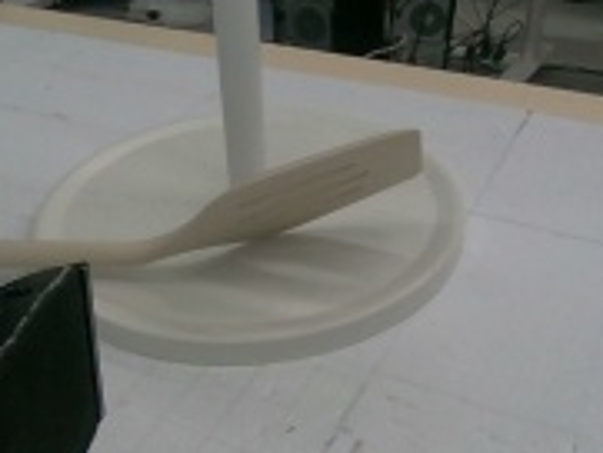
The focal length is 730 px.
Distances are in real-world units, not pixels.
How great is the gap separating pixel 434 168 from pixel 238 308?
0.479 ft

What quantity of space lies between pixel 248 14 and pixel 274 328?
129mm

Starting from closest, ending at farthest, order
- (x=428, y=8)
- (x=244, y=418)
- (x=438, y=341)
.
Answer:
(x=244, y=418), (x=438, y=341), (x=428, y=8)

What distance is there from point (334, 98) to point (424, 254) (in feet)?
0.645

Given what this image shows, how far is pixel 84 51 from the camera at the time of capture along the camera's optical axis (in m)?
0.579

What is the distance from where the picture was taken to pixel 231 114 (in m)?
0.327

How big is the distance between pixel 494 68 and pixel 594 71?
12.42 inches

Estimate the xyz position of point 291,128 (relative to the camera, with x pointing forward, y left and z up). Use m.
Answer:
(0.424, 0.006, 0.056)

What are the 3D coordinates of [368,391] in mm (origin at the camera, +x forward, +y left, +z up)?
(267, -25, -62)

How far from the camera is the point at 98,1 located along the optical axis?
2970 mm

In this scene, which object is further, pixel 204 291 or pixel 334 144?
pixel 334 144

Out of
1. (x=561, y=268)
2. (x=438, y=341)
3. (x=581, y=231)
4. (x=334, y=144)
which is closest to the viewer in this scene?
(x=438, y=341)

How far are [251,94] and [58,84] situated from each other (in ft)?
0.847

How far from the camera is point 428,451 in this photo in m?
0.243

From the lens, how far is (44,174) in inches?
16.23

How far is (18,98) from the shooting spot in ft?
1.667

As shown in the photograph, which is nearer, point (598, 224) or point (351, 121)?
point (598, 224)

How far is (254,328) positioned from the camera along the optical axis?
0.925ft

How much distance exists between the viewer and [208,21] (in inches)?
106.95

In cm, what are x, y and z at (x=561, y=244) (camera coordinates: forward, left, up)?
(34.3, -12.2, -0.9)

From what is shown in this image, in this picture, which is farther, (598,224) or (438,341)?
(598,224)

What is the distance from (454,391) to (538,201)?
146 mm

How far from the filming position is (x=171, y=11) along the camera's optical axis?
2.828 m
